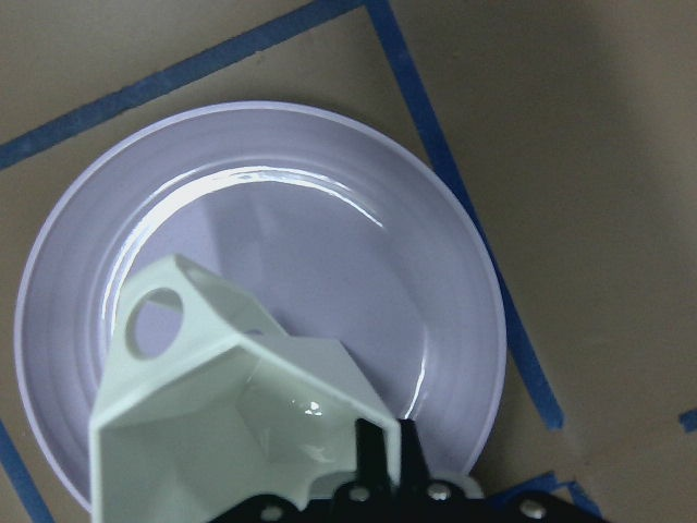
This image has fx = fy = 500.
Camera distance of the spot at pixel (264,88) in centimetres?
=> Approx. 21.8 cm.
What's the z-distance of the spot at pixel (579,65) from the camera in centimetres?
=> Approx. 21.9 cm.
depth from camera for the spot at pixel (594,194)
Report lengths in centimetres.
=> Approx. 22.4 cm.
What's the range from the camera to the spot at pixel (211,408) in centimetres?
=> Approx. 20.0 cm.
Give me the depth of the spot at pixel (371,352). Report lengths in centimetres.
=> Approx. 22.5 cm.
